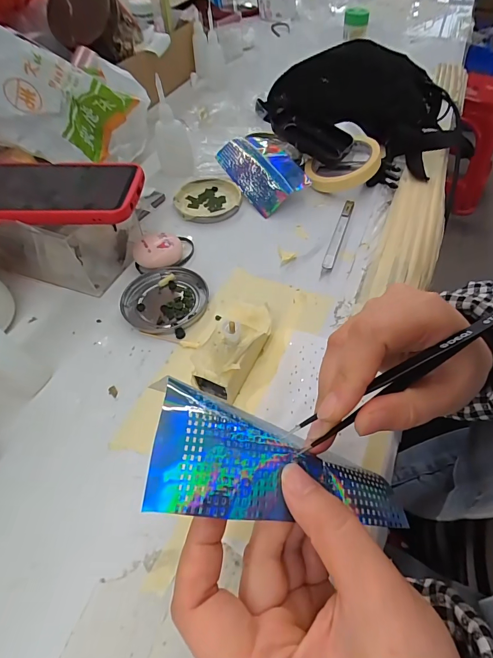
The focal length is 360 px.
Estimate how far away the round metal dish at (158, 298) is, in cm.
34.6
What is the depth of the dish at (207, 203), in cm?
44.6
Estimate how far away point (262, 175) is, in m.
0.45
